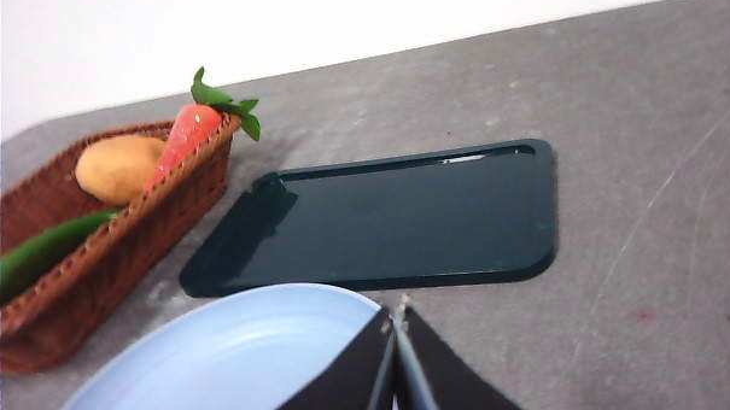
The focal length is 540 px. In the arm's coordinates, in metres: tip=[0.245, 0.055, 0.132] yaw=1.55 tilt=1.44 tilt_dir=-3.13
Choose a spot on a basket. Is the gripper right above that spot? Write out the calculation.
Basket: pixel (73, 279)
Spot straight below the gripper: below the image
Gap right in the image ≈ -0.215 m
Gap up in the image ≈ 0.167 m
Image right, in the arm's axes = (cos(yaw), sin(yaw)) = (cos(1.55), sin(1.55)) = (0.021, 1.000)
Image up, in the arm's axes = (-sin(yaw), cos(yaw)) = (-1.000, 0.021)
Move = gap right × image right + gap up × image up = -0.215 × (0.021, 1.000) + 0.167 × (-1.000, 0.021) = (-0.172, -0.211) m
New position = tip + move = (0.245, 0.055) + (-0.172, -0.211) = (0.073, -0.156) m
Distance to move = √((-0.172)² + (-0.211)²) = 0.272 m
Lined up (within 0.02 m)? 0.272 ≥ 0.02, so no
